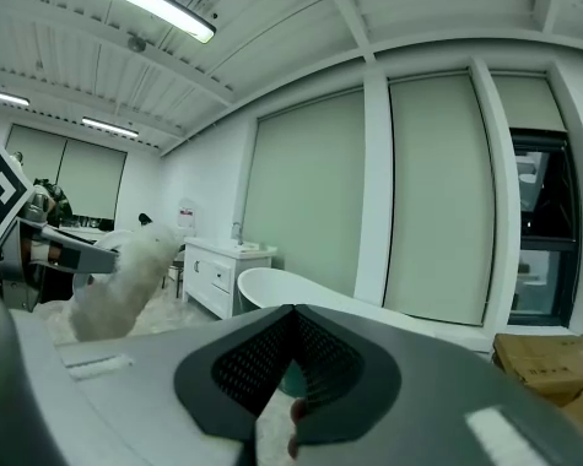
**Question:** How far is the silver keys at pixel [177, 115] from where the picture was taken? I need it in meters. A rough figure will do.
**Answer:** Not in frame.

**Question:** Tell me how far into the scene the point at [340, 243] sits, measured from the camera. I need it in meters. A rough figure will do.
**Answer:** 1.6 metres.

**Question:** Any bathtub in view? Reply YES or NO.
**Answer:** YES.

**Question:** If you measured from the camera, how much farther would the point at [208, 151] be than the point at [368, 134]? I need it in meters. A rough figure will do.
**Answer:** 1.5 metres.

